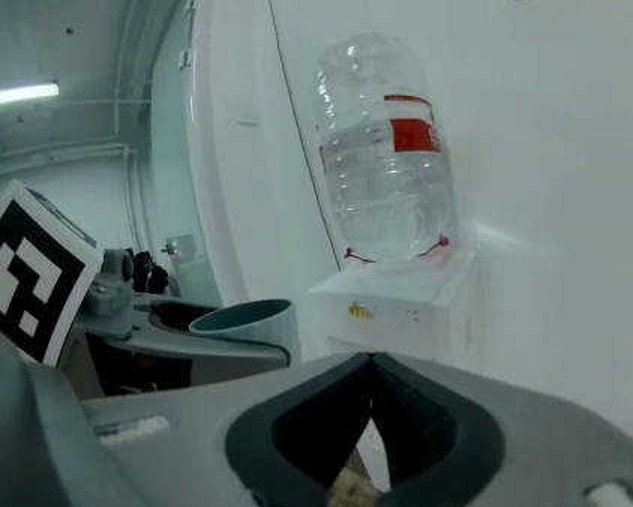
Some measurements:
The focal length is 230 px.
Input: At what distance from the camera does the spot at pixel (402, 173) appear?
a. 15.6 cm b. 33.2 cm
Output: b.
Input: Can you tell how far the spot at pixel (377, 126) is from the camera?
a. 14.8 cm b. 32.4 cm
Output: b.
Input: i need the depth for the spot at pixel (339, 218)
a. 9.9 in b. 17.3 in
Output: b.
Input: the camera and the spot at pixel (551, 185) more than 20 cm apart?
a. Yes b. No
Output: a.
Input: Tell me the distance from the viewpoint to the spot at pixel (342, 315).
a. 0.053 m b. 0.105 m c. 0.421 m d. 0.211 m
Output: c.
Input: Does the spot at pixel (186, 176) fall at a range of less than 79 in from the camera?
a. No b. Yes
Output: b.
